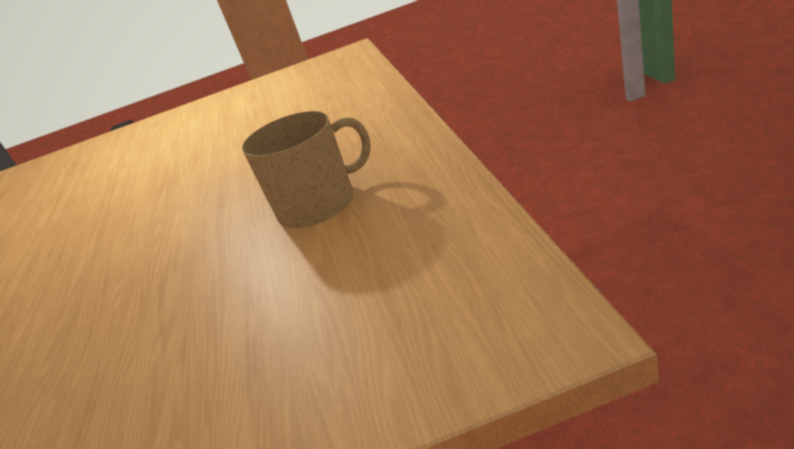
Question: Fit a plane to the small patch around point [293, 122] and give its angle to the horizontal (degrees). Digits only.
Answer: 89

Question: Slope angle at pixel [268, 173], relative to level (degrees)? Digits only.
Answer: 88

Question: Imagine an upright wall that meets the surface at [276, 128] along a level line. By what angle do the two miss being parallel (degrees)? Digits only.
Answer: 1

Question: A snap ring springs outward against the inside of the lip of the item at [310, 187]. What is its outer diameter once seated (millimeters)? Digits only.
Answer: 93

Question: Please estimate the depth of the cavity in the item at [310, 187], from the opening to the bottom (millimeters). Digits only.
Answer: 87

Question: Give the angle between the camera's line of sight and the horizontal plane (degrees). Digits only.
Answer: 32

